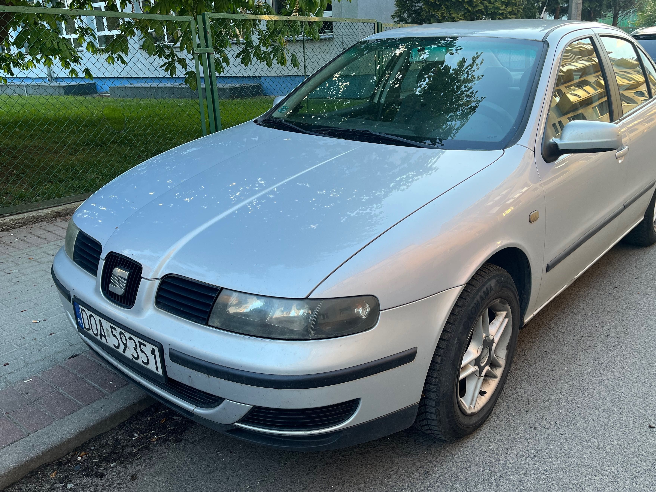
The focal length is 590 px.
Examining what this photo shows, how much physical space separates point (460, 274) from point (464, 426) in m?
0.69

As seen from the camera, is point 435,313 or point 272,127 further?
point 272,127

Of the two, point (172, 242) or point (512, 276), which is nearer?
point (172, 242)

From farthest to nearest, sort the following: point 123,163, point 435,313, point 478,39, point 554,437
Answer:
point 123,163 > point 478,39 > point 554,437 > point 435,313

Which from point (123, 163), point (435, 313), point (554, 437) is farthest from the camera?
point (123, 163)

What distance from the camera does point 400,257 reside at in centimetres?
203

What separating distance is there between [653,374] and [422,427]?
1436 mm

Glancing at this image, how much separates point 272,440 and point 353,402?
31 centimetres

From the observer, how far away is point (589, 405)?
9.06ft

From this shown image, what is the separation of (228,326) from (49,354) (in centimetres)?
172

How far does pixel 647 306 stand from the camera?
3.73 meters

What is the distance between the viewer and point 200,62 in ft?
20.0

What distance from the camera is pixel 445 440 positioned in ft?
7.95

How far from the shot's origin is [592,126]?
2.65 meters

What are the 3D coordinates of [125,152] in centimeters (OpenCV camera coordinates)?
(-235, -109, 692)

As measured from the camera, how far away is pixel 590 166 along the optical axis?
302 cm

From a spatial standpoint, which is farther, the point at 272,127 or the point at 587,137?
the point at 272,127

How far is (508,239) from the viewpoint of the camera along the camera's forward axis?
2432 millimetres

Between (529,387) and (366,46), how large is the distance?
2.21 metres

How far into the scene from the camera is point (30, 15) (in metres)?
5.47

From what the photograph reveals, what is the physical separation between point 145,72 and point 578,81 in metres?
5.83

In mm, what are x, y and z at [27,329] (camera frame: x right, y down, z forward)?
(-1740, 483, 3492)

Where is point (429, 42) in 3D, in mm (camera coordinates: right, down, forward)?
(581, -1160, 3333)
